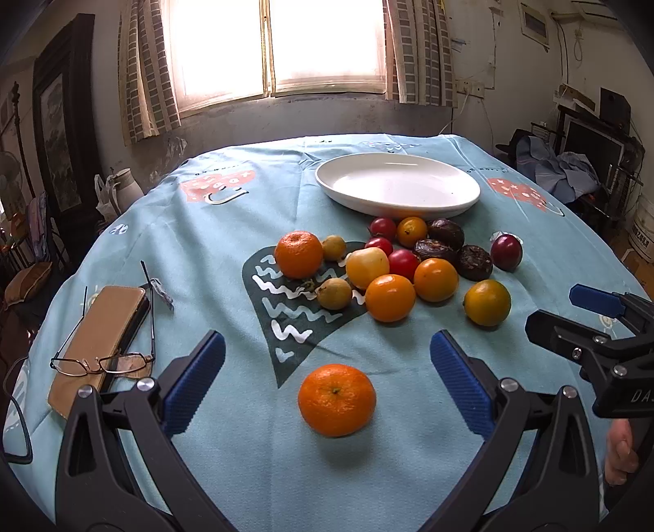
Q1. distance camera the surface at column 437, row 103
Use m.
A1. 0.876 m.

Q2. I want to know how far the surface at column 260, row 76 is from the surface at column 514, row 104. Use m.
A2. Roughly 1.391 m in a straight line.

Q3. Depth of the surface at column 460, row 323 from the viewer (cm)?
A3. Close to 18.3 cm.

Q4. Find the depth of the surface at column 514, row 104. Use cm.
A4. Roughly 93.5 cm from the viewpoint.

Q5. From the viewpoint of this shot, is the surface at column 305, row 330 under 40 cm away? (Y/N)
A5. Y

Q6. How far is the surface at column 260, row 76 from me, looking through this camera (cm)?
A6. It's roughly 88.9 cm from the lens.

